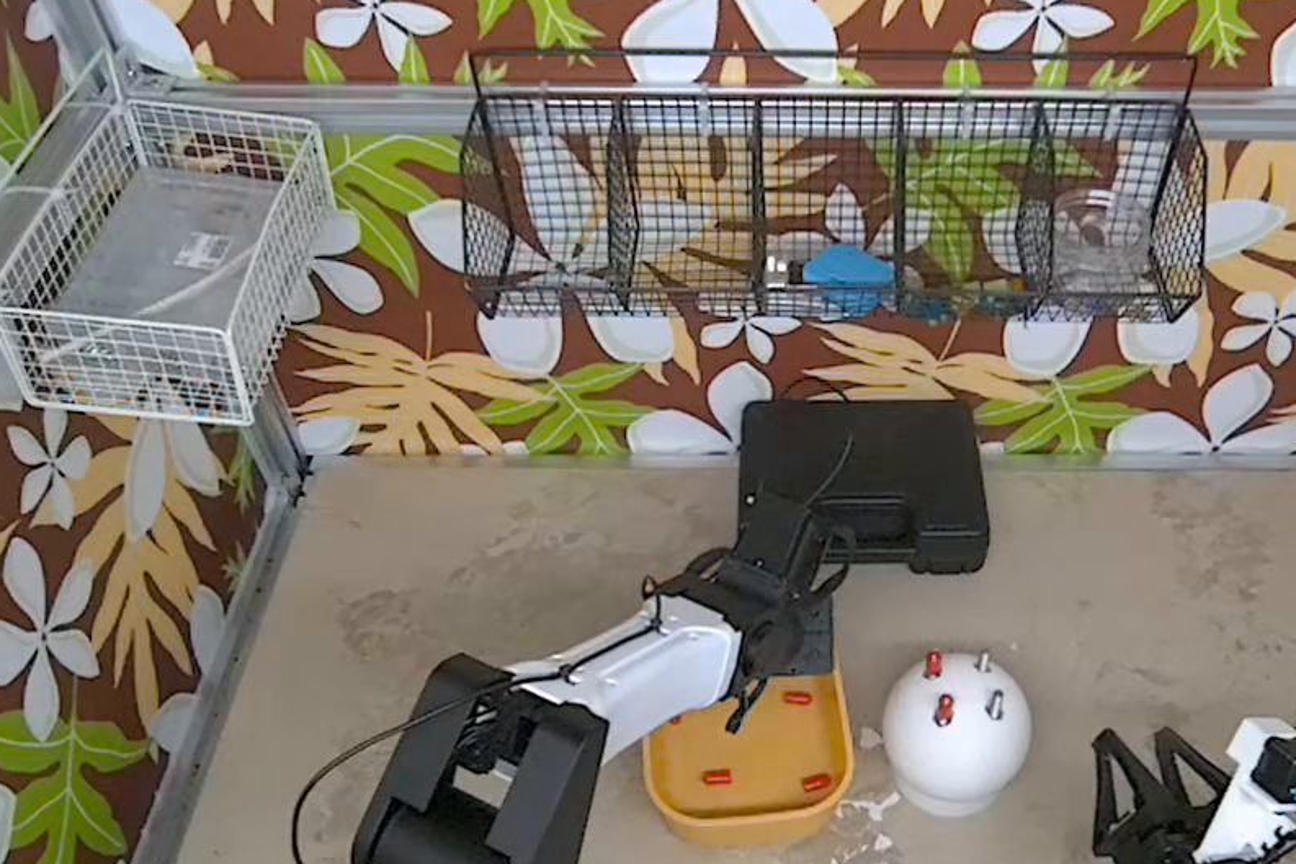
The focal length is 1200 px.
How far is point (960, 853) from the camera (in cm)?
95.7
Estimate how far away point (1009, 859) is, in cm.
95.2
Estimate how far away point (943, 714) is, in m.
0.904
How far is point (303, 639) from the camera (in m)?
1.099
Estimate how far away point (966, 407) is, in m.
1.209
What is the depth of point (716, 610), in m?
0.744
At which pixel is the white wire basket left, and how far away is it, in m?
(187, 289), 0.834 m
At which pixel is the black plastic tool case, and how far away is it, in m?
(814, 477), 1.158 m
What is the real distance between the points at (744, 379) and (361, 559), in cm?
41.2
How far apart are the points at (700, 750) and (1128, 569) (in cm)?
44.4
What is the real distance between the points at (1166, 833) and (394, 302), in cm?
83.0
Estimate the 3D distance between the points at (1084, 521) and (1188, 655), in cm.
17.5
